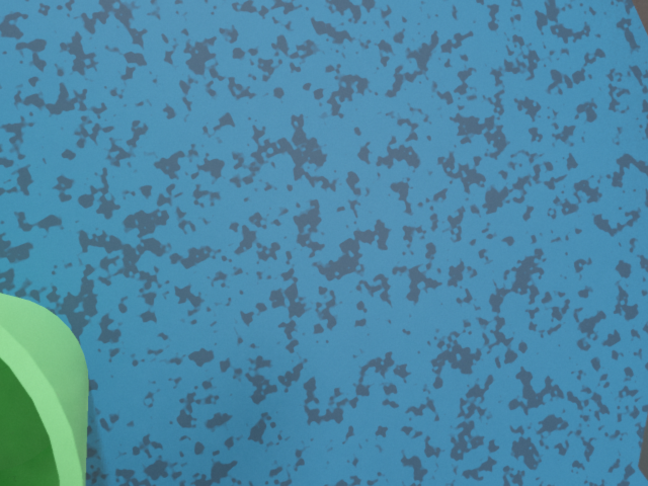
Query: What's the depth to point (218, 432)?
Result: 18.5 cm
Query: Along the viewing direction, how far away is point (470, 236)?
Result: 20.5 cm
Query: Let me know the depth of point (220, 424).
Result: 18.5 cm
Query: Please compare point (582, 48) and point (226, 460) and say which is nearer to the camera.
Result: point (226, 460)
